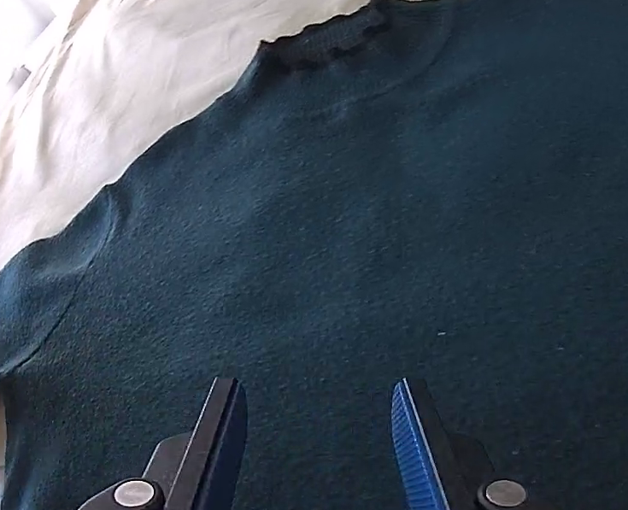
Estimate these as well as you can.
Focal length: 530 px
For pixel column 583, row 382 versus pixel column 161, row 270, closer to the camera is pixel column 583, row 382.
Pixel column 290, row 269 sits 277 mm from the camera.
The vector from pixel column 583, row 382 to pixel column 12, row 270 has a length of 471 mm.
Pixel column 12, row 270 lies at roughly 443 mm from the camera.
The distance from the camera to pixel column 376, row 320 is 231 mm.
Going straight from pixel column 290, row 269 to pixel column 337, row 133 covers 97 mm.
